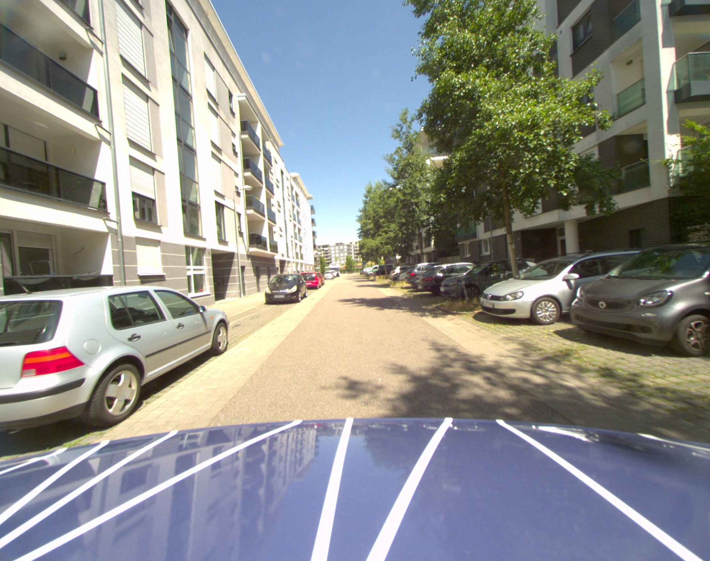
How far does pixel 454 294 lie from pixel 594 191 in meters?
5.20

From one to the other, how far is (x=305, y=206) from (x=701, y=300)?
53.6 meters

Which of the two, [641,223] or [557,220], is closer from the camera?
[641,223]

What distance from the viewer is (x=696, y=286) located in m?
4.20

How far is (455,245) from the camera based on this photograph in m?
31.4

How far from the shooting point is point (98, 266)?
8869mm

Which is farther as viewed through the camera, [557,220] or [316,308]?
[557,220]

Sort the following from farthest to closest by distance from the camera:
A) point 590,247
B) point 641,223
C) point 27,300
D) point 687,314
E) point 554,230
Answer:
point 554,230 → point 590,247 → point 641,223 → point 27,300 → point 687,314

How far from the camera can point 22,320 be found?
2.69 meters

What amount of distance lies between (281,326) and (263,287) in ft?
53.2

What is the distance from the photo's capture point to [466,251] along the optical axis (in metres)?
27.1

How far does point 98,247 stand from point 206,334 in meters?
6.75

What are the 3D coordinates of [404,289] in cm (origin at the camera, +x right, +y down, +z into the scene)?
(326, 58, 1959)

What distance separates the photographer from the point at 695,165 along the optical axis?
29.3ft

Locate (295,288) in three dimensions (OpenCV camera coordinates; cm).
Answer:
(-288, 39, 1424)

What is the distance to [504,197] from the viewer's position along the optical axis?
9.26m

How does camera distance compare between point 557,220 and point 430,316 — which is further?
point 557,220

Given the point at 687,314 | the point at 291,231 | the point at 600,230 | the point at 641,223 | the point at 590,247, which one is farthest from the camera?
the point at 291,231

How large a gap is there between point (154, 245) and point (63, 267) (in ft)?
9.03

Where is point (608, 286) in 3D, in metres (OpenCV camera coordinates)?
(4.62, 0.10, 5.43)

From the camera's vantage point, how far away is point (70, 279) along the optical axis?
886cm

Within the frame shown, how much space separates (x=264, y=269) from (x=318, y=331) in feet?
61.7

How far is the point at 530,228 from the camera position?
16280 millimetres
